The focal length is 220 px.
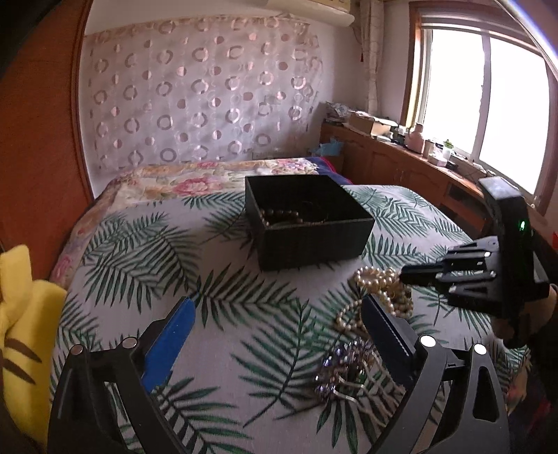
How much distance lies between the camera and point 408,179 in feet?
4.235

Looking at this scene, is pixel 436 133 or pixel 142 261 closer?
pixel 142 261

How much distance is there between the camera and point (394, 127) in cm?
155.6

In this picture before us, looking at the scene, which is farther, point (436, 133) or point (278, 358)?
point (436, 133)

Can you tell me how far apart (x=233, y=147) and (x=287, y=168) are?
89.8cm

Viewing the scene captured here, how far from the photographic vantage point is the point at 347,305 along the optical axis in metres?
0.198

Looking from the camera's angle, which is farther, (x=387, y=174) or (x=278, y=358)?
(x=387, y=174)

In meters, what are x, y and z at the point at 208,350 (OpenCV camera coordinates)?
(-0.057, 0.092, 0.151)

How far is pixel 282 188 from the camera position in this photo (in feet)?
0.996

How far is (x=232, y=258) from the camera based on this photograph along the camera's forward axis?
0.782ft

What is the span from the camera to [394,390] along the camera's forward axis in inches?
4.96

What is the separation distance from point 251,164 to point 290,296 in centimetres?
125.6

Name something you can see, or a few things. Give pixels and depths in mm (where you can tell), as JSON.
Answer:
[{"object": "floral quilt", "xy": [195, 182], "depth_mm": 1088}, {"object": "purple crystal hairpiece", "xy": [345, 370], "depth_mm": 135}, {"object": "wooden sideboard", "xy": [400, 157], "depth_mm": 1300}, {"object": "black open box", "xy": [307, 223]}, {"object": "yellow plush toy", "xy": [21, 314]}]

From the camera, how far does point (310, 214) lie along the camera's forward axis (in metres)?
0.305

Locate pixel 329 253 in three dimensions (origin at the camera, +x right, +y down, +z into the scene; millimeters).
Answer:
(57, 17, 235)

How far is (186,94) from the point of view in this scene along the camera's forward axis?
1458 mm

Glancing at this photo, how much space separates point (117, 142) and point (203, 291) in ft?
6.883

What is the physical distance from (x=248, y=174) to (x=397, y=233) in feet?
3.404
